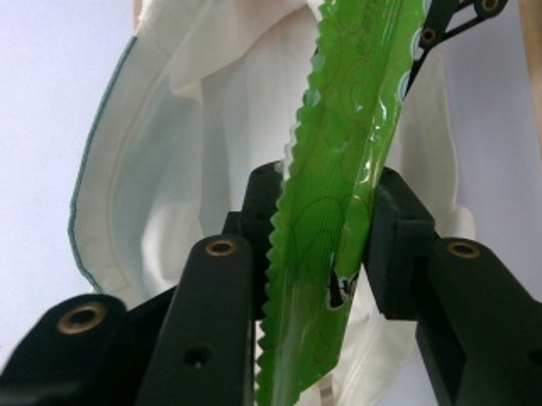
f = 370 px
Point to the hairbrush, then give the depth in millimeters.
hairbrush not visible
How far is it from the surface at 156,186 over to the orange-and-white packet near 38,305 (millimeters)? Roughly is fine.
no orange-and-white packet in this image
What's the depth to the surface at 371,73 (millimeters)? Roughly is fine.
87 mm
